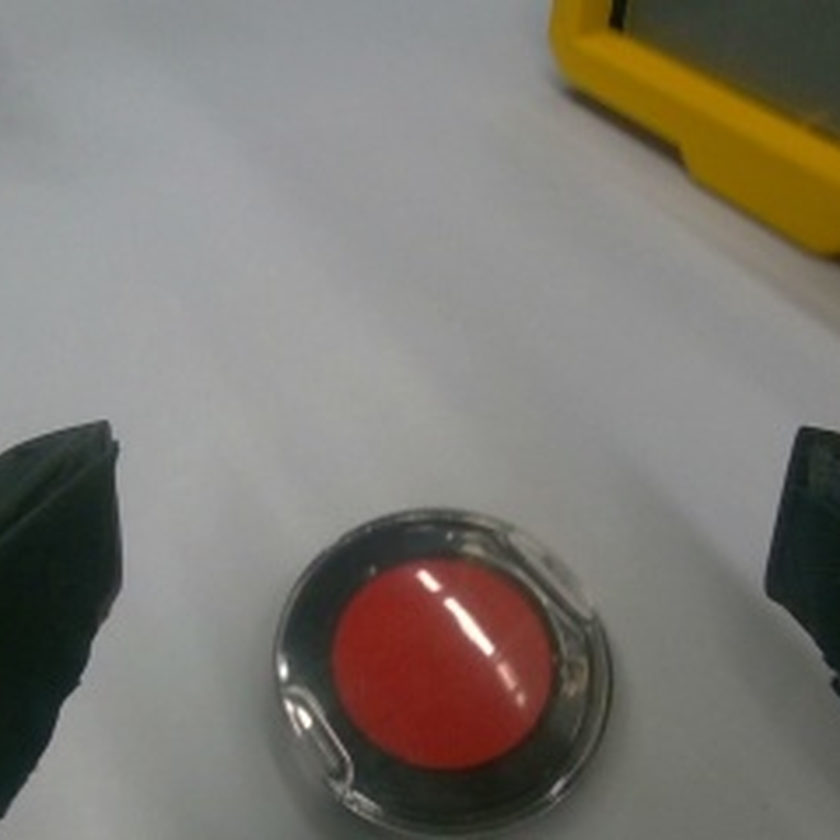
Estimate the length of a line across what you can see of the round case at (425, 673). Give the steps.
Physical size ≈ 6.1 cm
Edges: (278, 673), (610, 673)
Apparent size = 610 − 278 = 332 px
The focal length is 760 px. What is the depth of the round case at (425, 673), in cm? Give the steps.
Depth = focal length × physical size ÷ apparent size = 760 × 6.1 ÷ 332 = 14.0 cm
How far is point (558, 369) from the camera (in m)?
0.196
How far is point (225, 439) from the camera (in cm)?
18.4
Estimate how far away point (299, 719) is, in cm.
13.6
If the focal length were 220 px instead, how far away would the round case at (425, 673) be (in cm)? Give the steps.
Depth = focal length × physical size ÷ apparent size = 220 × 6.1 ÷ 332 = 4.0 cm
